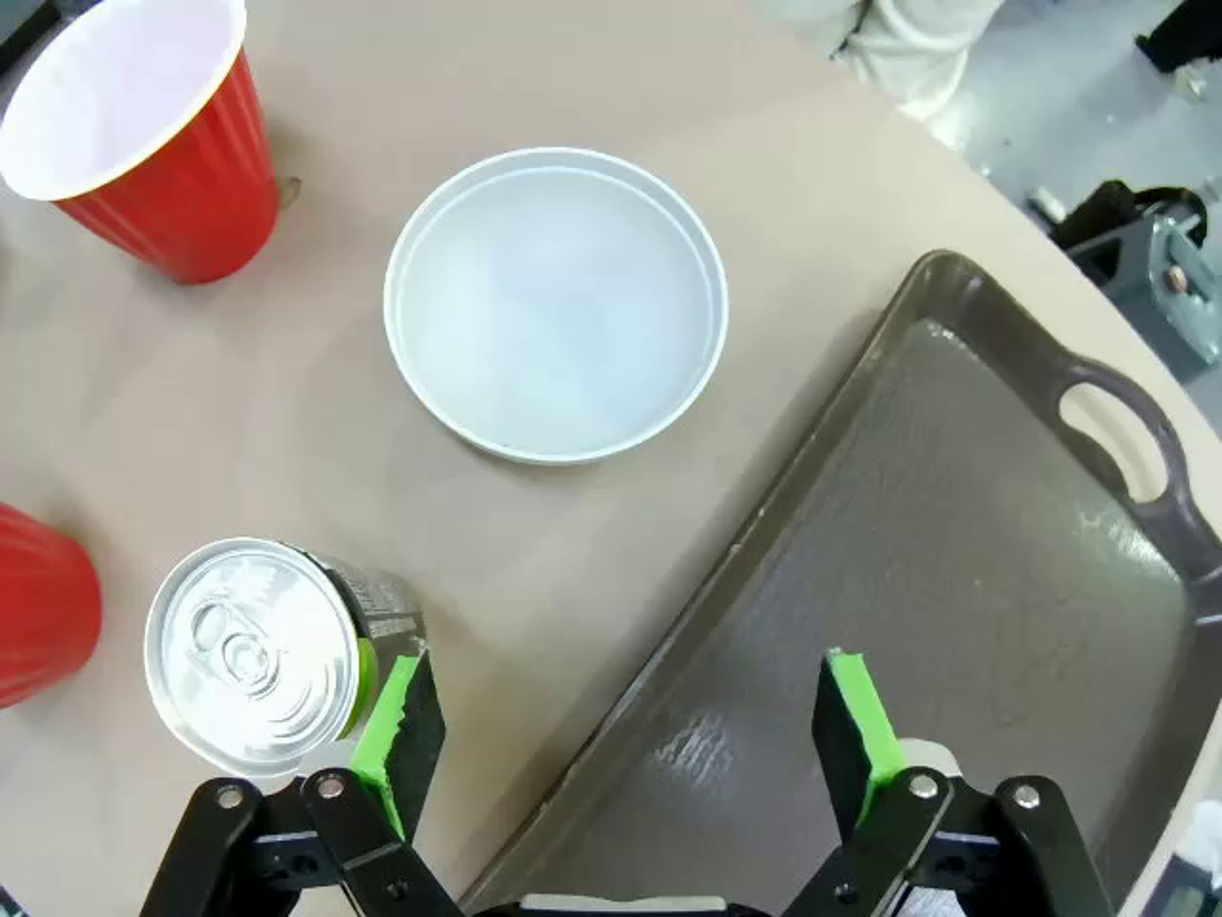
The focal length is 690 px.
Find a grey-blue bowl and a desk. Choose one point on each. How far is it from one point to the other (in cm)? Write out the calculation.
Grey-blue bowl: pixel (556, 308), depth ≈ 26.6 cm
Desk: pixel (251, 430), depth ≈ 24.5 cm
Difference in the image plane ≈ 12.9 cm
Depth difference = 26.6 - 24.5 = 2.1 cm
Total distance = √(difference in the image plane² + depth difference²) = √(12.9² + 2.1²) = 13.1 cm
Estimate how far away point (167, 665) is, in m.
0.12
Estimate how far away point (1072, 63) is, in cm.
131.6
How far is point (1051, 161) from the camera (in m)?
1.22
